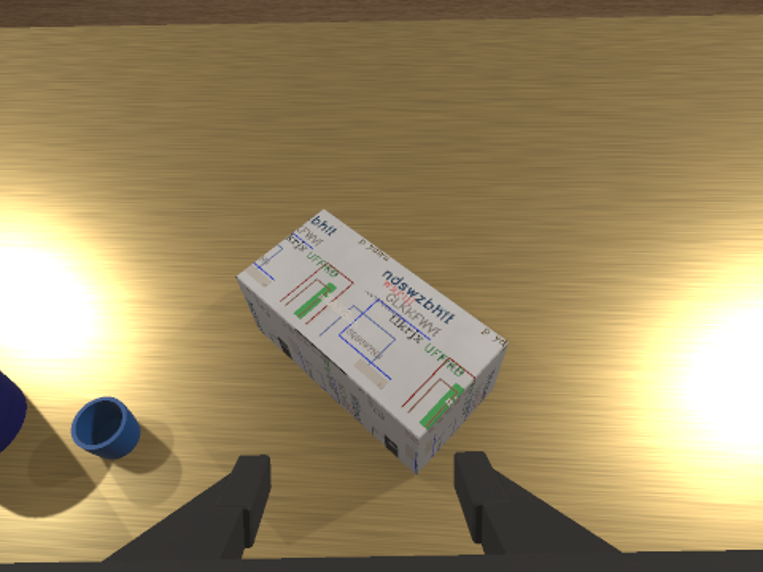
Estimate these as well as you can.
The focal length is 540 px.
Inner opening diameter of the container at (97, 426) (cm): 3.0 cm
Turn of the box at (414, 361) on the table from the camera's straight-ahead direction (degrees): 44 degrees
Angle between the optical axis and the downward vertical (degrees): 35 degrees
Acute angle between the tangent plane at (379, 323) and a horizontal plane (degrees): 0 degrees
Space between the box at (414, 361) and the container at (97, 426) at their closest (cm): 10.4 cm
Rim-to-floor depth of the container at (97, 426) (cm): 2.6 cm
